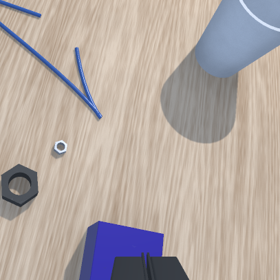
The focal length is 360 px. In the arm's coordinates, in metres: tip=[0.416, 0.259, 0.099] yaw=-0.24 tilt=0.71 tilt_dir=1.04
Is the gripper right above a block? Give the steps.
Block: at (113, 245)
Where the gripper would land if lowered vertically: (59, 273)
Gap right in the image ~ 0.030 m
Gap up in the image ~ 0.017 m
Image right, in the arm's axes = (cos(yaw), sin(yaw)) = (cos(-0.24), sin(-0.24)) = (0.971, -0.238)
Image up, in the arm's axes = (-sin(yaw), cos(yaw)) = (0.238, 0.971)
Move = gap right * image right + gap up * image up = 0.030 * (0.971, -0.238) + 0.017 * (0.238, 0.971) = (0.033, 0.009) m
Goal = tip + move = (0.416, 0.259) + (0.033, 0.009) = (0.449, 0.268) m
Distance to move = sqrt(0.033**2 + 0.009**2) = 0.034 m
Lined up (within 0.02 m)? 0.034 >= 0.02, so no
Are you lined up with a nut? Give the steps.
Nut: at (16, 173)
Where the gripper would land if lowered vertically: (59, 273)
Gap right in the image ~ -0.035 m
Gap up in the image ~ 0.068 m
Image right, in the arm's axes = (cos(yaw), sin(yaw)) = (cos(-0.24), sin(-0.24)) = (0.971, -0.238)
Image up, in the arm's axes = (-sin(yaw), cos(yaw)) = (0.238, 0.971)
Move = gap right * image right + gap up * image up = -0.035 * (0.971, -0.238) + 0.068 * (0.238, 0.971) = (-0.018, 0.074) m
Goal = tip + move = (0.416, 0.259) + (-0.018, 0.074) = (0.398, 0.333) m
Distance to move = sqrt((-0.018)**2 + 0.074**2) = 0.076 m
Lined up (within 0.02 m)? 0.076 >= 0.02, so no
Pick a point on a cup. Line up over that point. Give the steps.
Cup: at (243, 30)
Where the gripper would land if lowered vertically: (59, 273)
Gap right in the image ~ 0.130 m
Gap up in the image ~ 0.176 m
Image right, in the arm's axes = (cos(yaw), sin(yaw)) = (cos(-0.24), sin(-0.24)) = (0.971, -0.238)
Image up, in the arm's axes = (-sin(yaw), cos(yaw)) = (0.238, 0.971)
Move = gap right * image right + gap up * image up = 0.130 * (0.971, -0.238) + 0.176 * (0.238, 0.971) = (0.168, 0.140) m
Goal = tip + move = (0.416, 0.259) + (0.168, 0.140) = (0.584, 0.399) m
Distance to move = sqrt(0.168**2 + 0.140**2) = 0.219 m
Lined up before moving (within 0.02 m)? 0.219 >= 0.02, so no
